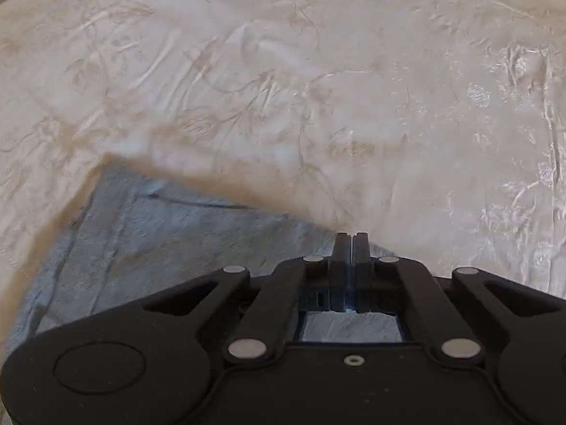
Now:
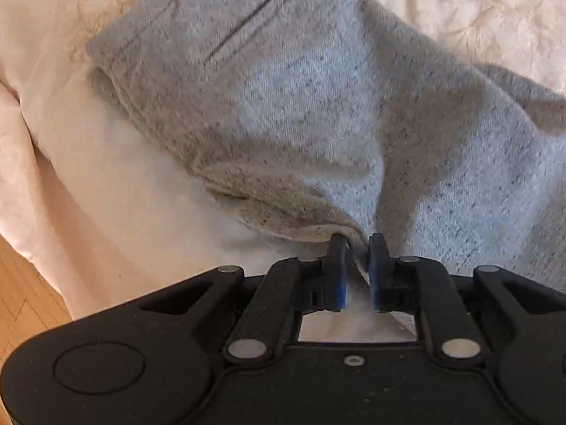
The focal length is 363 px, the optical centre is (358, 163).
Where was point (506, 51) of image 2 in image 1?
hidden
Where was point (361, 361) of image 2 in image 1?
on the gripper
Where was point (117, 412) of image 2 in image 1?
on the gripper
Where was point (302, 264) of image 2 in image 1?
on the gripper
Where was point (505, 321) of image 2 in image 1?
on the gripper
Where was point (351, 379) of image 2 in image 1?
on the gripper
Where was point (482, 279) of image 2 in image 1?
on the gripper
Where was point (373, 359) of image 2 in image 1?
on the gripper
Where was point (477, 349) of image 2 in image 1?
on the gripper
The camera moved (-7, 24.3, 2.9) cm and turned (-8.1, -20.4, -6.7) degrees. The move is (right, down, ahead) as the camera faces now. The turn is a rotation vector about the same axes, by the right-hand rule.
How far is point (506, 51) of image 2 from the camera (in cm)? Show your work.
Match in image 1: hidden, so can't triangulate
Depth ~ 30.9 cm
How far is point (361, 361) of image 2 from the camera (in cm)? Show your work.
Match in image 1: it moves with the camera, so can't triangulate
Depth ~ 5.8 cm
